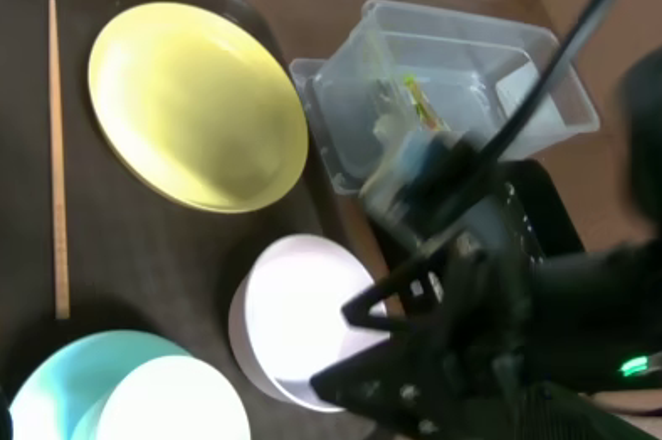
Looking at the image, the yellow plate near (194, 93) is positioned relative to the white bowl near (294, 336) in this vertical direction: up.
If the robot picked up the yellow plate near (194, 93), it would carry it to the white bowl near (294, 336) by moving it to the right in the frame.
